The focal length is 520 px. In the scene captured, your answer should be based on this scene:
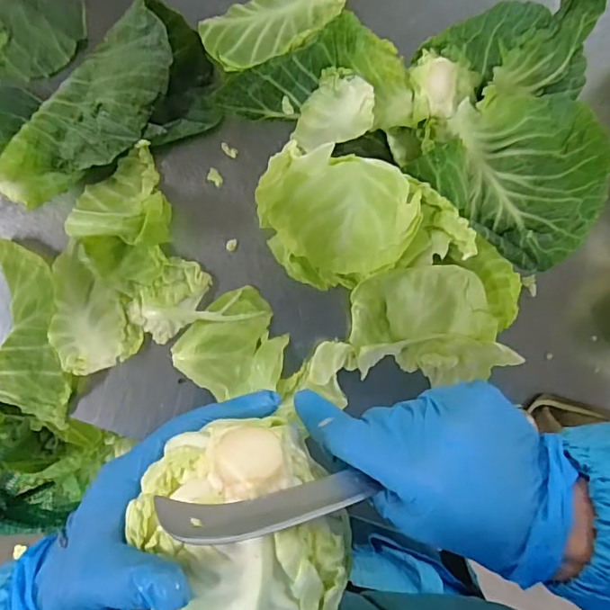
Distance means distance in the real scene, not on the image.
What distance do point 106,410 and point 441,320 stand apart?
30.0cm

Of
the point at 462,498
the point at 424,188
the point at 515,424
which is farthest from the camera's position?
the point at 424,188

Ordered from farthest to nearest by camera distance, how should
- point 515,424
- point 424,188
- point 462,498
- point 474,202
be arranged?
point 474,202 > point 424,188 > point 515,424 > point 462,498

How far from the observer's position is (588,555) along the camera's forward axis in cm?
22.8

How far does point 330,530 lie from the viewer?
24.2 cm

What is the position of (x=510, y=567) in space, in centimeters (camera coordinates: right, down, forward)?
(9.1, 11.6, 22.9)

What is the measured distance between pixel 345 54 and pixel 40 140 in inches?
10.28

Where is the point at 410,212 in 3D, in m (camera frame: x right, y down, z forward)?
(0.080, -0.070, 0.391)

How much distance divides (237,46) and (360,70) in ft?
0.346

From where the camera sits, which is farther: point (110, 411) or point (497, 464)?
point (110, 411)

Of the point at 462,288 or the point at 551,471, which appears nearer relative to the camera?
the point at 551,471

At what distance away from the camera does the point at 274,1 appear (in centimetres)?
45.3

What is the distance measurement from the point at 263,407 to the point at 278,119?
0.890 ft

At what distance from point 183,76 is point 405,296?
0.270 meters

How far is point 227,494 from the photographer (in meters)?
0.227

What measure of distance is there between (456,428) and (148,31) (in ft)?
1.259

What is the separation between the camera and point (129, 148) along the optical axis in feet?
1.398

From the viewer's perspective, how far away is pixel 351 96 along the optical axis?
0.437m

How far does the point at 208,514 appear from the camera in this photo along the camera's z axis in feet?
0.685

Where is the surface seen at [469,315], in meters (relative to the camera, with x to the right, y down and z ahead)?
(0.136, 0.009, 0.430)

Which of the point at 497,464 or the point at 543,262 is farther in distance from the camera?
the point at 543,262

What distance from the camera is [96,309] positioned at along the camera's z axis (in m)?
0.449

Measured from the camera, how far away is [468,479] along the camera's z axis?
8.77 inches
